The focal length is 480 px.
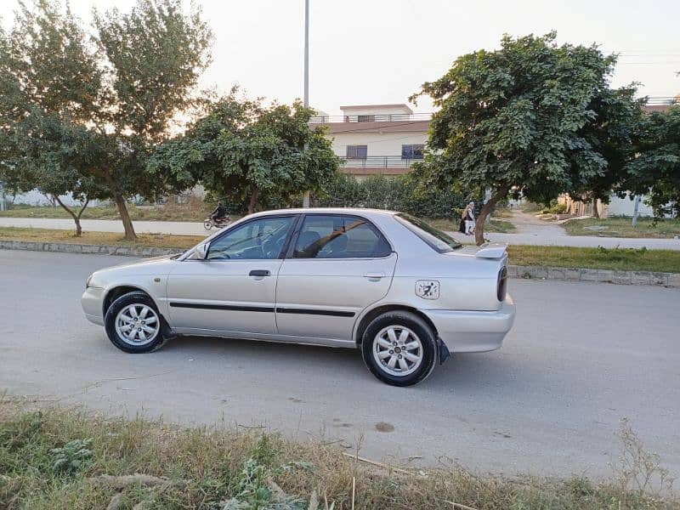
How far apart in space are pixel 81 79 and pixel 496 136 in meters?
11.9

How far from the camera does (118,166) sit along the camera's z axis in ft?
50.4

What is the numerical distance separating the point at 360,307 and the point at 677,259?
1101 cm

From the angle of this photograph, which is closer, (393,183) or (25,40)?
(25,40)

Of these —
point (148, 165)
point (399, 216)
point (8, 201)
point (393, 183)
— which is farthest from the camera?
point (8, 201)

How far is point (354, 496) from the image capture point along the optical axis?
2.36m

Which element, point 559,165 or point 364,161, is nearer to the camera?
point 559,165

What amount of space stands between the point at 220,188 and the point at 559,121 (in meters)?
9.26

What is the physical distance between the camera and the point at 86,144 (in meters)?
13.9

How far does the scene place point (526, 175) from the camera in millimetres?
11102

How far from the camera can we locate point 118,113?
14734mm

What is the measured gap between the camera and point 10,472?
255 centimetres

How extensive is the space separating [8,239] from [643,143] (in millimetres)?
18817

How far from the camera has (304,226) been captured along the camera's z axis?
4.74 metres

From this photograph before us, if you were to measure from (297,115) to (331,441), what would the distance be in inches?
478

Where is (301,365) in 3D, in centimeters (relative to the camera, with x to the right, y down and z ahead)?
(-39, 110, 482)

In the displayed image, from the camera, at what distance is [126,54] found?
14031mm

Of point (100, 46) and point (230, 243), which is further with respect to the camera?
point (100, 46)

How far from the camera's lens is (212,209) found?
103 ft

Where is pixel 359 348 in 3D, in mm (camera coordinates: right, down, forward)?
(199, 975, 5016)

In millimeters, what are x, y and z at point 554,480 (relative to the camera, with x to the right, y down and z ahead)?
(1202, 1263, 2705)

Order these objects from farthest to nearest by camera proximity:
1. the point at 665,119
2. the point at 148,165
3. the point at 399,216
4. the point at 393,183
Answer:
1. the point at 393,183
2. the point at 148,165
3. the point at 665,119
4. the point at 399,216

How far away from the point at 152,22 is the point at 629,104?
12852 millimetres
